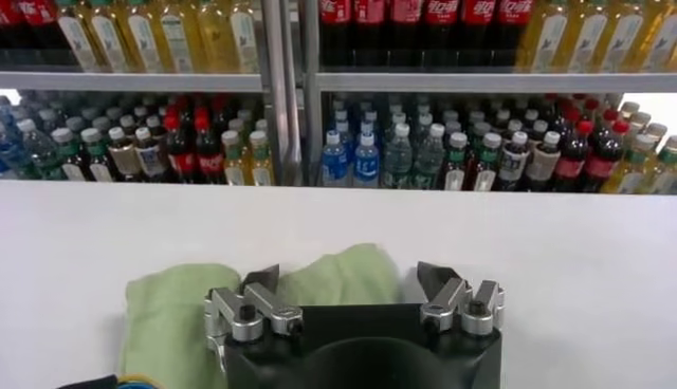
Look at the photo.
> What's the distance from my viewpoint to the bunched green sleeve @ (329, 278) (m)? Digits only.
0.213
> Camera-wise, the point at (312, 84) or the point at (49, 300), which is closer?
point at (49, 300)
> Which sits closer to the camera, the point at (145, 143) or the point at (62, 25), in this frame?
point at (62, 25)
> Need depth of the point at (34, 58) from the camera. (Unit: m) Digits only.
0.773
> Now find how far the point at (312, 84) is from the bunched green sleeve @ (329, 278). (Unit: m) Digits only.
0.602
